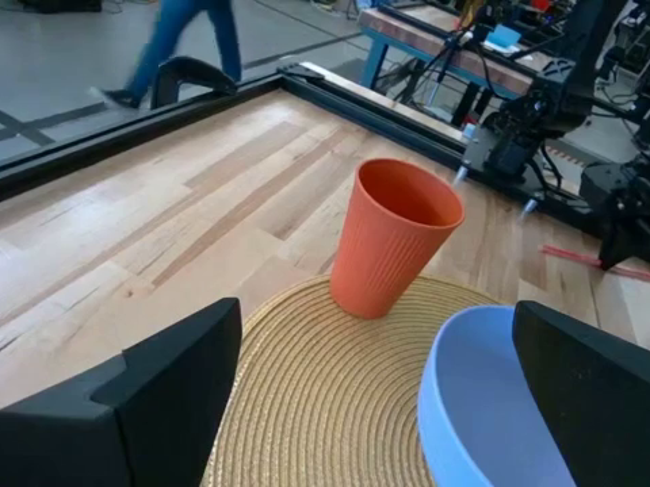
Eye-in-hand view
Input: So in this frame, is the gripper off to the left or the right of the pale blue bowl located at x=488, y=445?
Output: Left
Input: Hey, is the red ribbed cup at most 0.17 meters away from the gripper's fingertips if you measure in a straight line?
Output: No
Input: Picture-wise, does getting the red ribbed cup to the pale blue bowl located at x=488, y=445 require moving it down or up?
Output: Down
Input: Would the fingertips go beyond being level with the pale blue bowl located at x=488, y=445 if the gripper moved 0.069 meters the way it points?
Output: No
